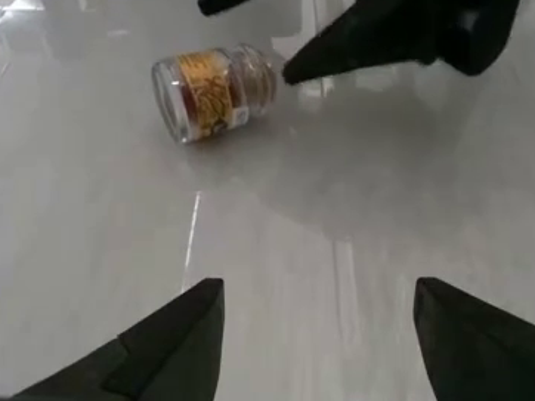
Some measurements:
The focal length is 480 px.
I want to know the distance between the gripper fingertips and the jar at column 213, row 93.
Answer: ~0.148 m
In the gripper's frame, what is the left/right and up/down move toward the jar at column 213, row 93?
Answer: 0.041 m to the left, 0.031 m up
